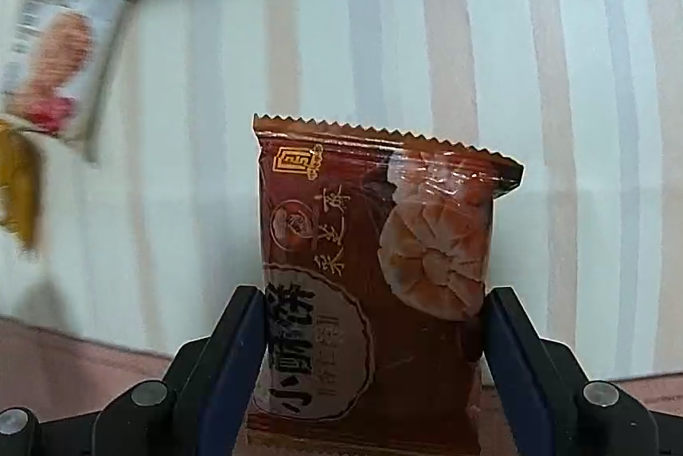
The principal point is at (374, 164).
Operator: Estimate the camera-relative 3D coordinates of the brown pastry packet. Units: inches. Axes: x right, y down, z forward.
Robot: (0.0, 1.1, 4.2)
